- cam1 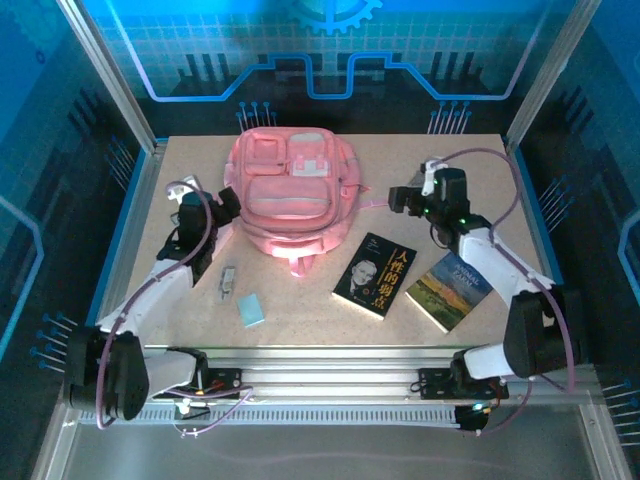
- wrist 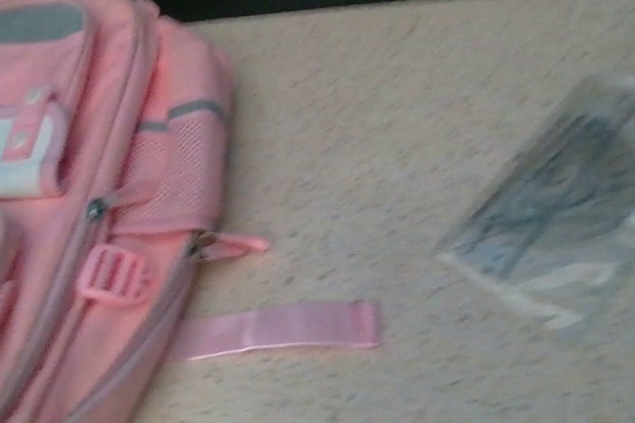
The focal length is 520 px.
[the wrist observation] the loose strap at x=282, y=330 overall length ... 11cm.
